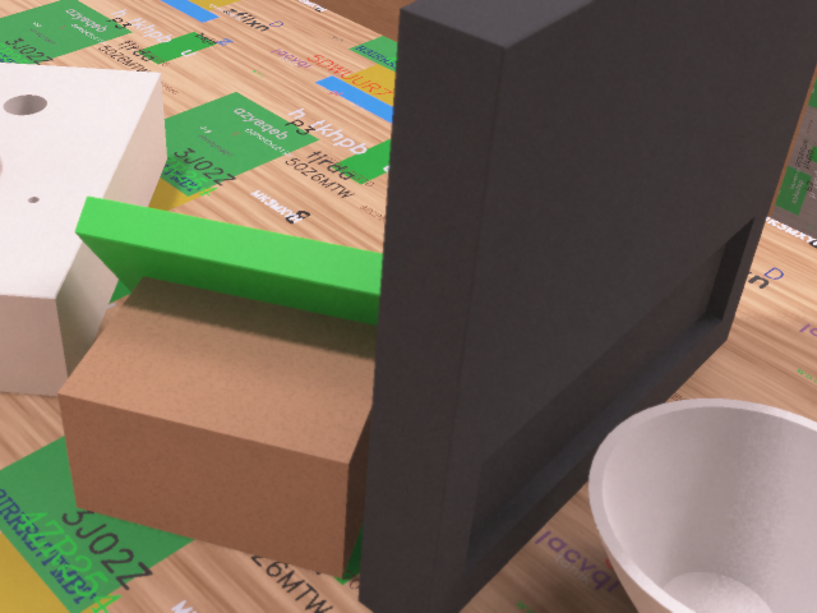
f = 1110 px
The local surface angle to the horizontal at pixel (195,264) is 56 degrees.
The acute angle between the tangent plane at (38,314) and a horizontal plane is 90 degrees.
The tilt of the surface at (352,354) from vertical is 90 degrees.
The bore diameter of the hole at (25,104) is 19 mm.
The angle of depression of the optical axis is 38 degrees.
